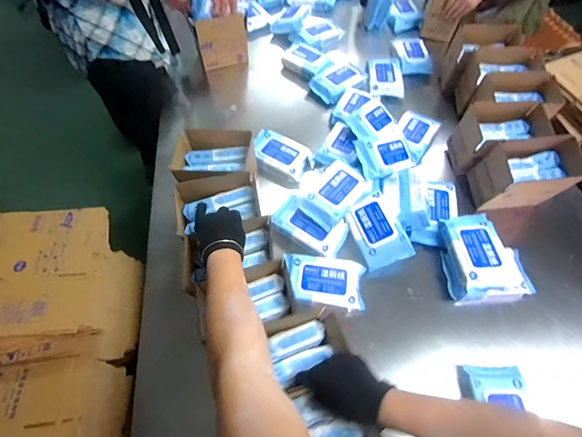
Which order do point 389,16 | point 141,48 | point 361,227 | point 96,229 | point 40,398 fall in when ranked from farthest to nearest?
point 389,16 > point 141,48 > point 361,227 > point 96,229 > point 40,398

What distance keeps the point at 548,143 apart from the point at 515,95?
21.3 cm

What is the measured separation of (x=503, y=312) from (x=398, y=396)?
45.9 centimetres

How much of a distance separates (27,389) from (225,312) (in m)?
0.473

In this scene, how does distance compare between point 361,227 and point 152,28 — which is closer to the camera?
point 361,227

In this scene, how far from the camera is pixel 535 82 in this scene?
919mm

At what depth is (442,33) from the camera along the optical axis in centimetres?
120.5

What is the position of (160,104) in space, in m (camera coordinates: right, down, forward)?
(-0.440, -0.384, 1.127)

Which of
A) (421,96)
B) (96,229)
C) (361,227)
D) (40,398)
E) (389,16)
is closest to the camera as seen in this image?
(40,398)

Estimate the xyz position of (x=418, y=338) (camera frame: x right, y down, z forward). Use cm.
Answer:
(26.8, 25.2, 70.1)

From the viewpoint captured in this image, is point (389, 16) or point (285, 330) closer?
point (285, 330)

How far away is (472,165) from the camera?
85.7 cm

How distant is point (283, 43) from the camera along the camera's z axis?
1.241 m

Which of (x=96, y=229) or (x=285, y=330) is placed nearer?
(x=285, y=330)

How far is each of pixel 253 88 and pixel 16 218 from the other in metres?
0.813

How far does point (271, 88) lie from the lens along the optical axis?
46.42 inches

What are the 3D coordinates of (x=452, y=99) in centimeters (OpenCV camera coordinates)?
(52.2, -38.4, 108.0)

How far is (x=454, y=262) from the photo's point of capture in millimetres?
716

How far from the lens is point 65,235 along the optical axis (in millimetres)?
663

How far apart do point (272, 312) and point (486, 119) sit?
2.304ft

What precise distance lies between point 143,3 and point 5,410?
103.5 centimetres

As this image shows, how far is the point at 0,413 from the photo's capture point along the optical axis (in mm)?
553

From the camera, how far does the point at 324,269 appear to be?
0.715 metres
